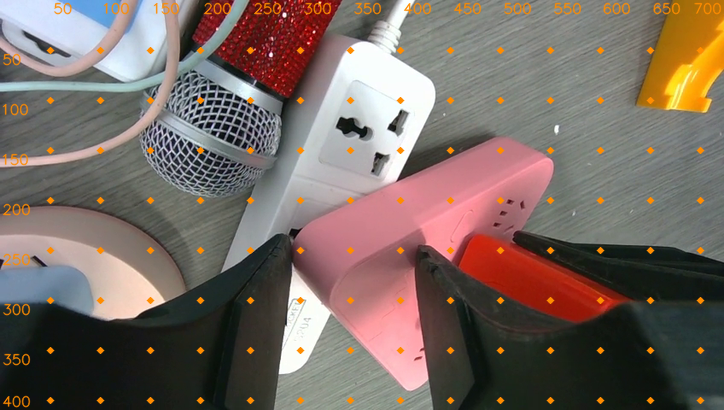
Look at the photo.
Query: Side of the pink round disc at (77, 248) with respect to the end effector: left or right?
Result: Hmm, left.
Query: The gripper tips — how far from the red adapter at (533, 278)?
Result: The red adapter at (533, 278) is 7.0 cm away.
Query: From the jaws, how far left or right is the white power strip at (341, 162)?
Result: For the white power strip at (341, 162): 0.5 cm to the left.
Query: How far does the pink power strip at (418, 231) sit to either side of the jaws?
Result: From here, 2.5 cm to the right.
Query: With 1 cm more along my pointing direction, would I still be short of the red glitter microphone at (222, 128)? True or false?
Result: true
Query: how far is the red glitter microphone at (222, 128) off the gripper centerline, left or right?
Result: Probably 4.5 cm to the left.
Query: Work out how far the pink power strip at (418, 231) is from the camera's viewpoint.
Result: Around 14.4 cm.
